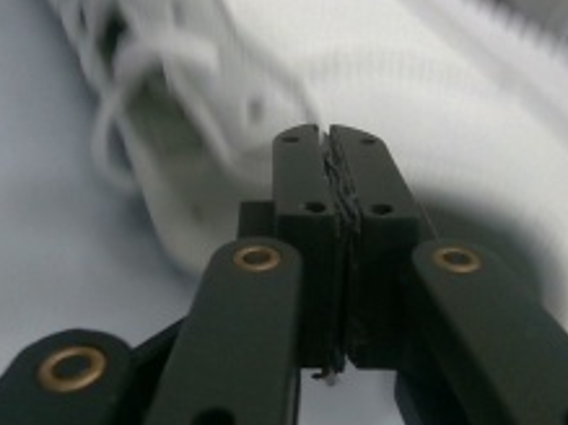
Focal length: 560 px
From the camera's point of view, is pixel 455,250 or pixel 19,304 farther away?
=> Pixel 19,304
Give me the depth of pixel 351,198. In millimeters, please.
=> About 92 mm
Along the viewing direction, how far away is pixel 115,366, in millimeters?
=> About 61 mm
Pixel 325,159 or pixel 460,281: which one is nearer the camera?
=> Pixel 460,281
